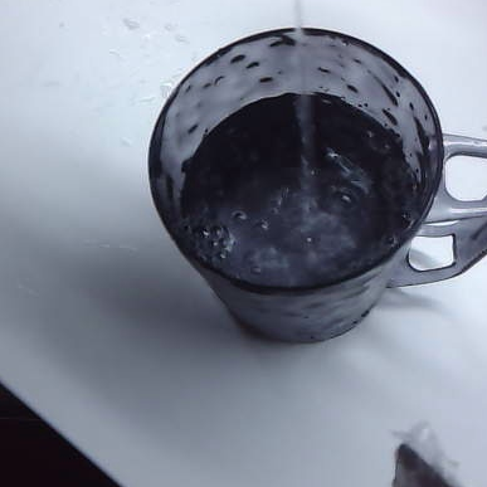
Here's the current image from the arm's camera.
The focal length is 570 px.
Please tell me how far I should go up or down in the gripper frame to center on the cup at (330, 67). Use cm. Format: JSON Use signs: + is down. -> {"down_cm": -3.2}
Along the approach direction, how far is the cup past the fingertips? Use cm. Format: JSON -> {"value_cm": 11.0}
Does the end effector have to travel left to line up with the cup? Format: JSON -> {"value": false}
